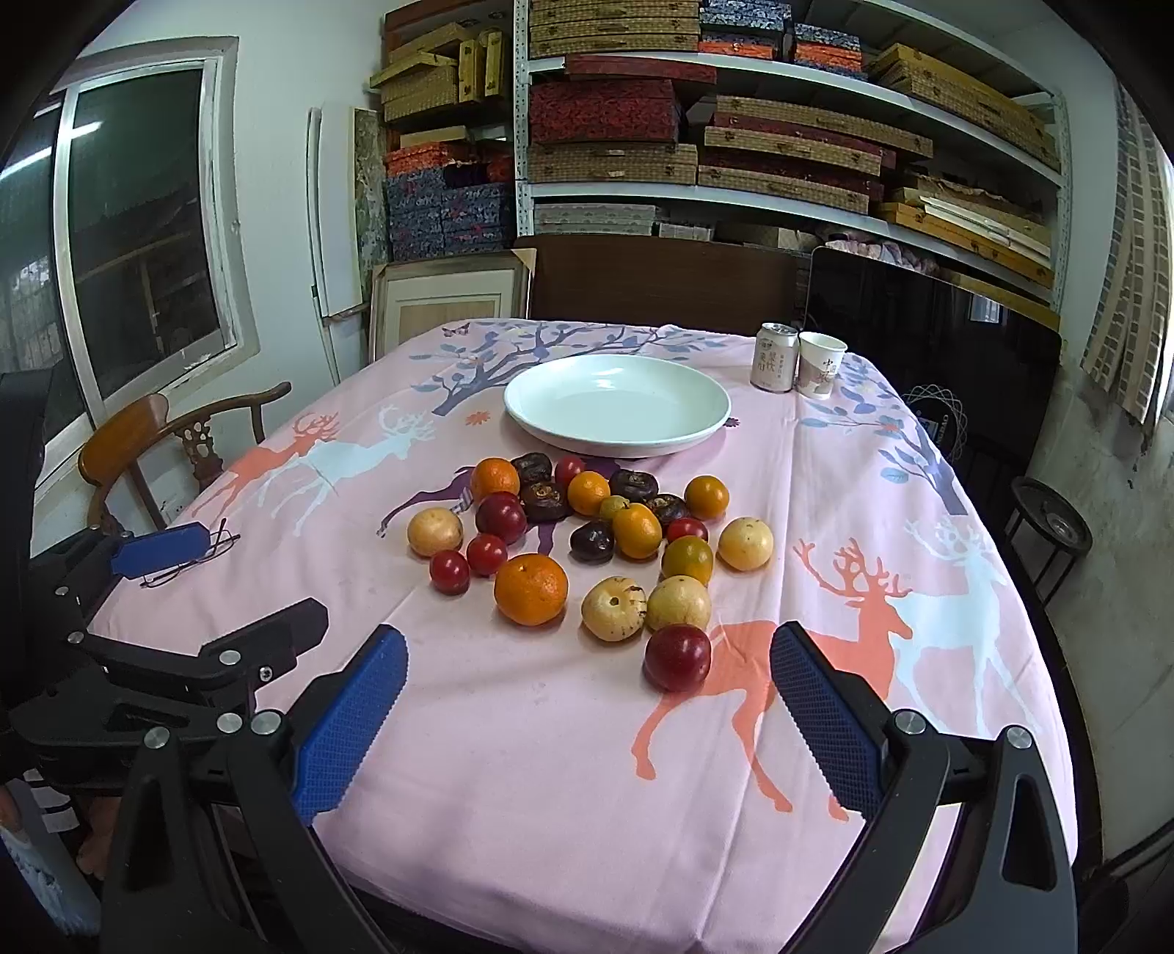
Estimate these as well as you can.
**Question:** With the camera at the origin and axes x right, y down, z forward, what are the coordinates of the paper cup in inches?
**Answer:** (12.5, -8.0, 21.2)

